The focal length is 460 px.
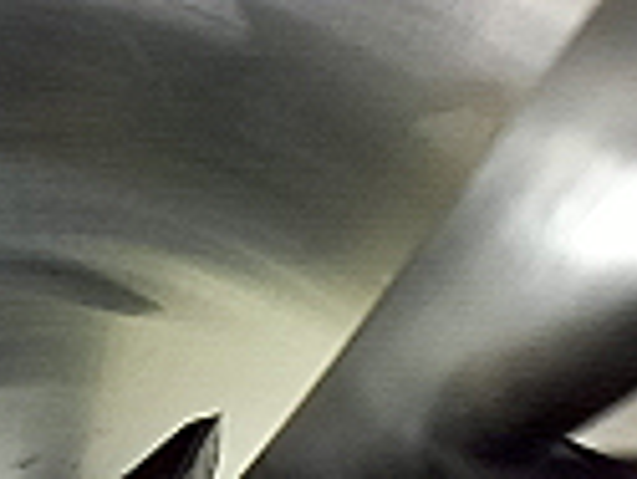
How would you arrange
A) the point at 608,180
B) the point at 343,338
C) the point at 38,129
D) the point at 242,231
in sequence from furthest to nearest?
the point at 343,338, the point at 242,231, the point at 38,129, the point at 608,180

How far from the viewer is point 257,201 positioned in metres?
0.12

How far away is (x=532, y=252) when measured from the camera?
0.08m

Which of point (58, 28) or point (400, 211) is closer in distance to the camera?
point (58, 28)

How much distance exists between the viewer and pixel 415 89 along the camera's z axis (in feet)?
0.32

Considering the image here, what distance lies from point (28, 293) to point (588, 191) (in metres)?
0.15

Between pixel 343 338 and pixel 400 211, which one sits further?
pixel 343 338

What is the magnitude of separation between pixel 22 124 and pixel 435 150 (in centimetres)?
9.2

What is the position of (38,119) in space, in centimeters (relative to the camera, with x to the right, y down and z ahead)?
(-5.9, -2.5, 9.6)

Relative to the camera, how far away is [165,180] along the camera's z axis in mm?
112

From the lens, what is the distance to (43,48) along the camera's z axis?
0.275 ft

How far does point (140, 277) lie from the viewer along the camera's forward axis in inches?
5.39

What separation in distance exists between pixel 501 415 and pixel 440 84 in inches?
2.66

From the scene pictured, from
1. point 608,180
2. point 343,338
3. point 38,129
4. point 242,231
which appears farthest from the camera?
point 343,338

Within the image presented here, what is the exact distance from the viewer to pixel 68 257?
0.13 m

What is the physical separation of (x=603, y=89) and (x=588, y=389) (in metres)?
0.05

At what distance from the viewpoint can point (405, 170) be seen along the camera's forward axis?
113 mm

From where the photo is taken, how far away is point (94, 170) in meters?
0.11

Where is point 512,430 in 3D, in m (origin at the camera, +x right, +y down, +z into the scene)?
(0.036, 0.036, 0.086)

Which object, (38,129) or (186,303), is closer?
(38,129)

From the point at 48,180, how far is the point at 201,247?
0.04 metres

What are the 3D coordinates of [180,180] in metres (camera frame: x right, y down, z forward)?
(-0.034, -0.014, 0.111)

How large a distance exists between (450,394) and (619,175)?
4.8cm
